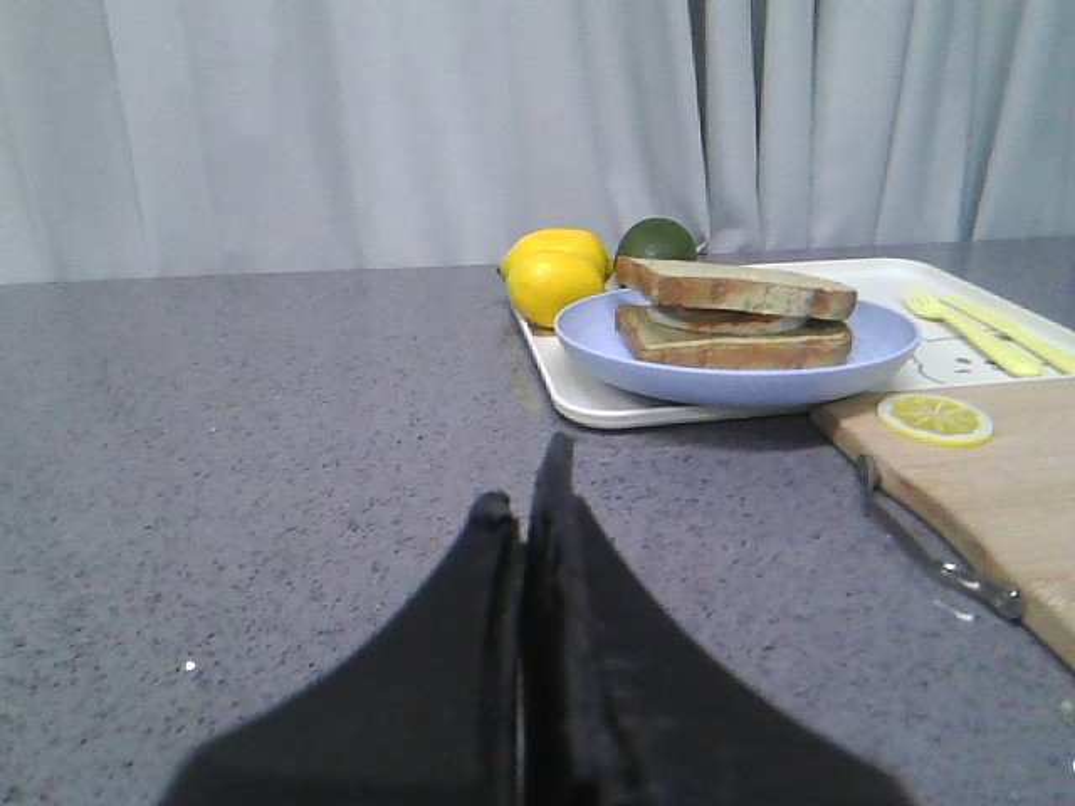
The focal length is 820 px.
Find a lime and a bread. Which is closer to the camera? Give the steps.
Lime: pixel (662, 239), depth ≈ 65.1 cm
Bread: pixel (818, 343), depth ≈ 50.2 cm
Depths: 50.2 < 65.1
Closer: bread
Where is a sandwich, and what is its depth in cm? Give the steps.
Location: (714, 318)
Edges: (618, 308), (848, 326)
Size in the image = √((848 − 618)² + (326 − 308)²) = 231 px
Physical size ≈ 15.2 cm
Distance from the camera = focal length × physical size / size in the image = 820 × 15.2 / 231 = 54.0 cm
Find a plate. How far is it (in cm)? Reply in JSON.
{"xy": [886, 336], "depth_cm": 51.9}
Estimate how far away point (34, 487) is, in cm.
43.0
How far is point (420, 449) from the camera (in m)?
0.463
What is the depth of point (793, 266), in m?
0.741
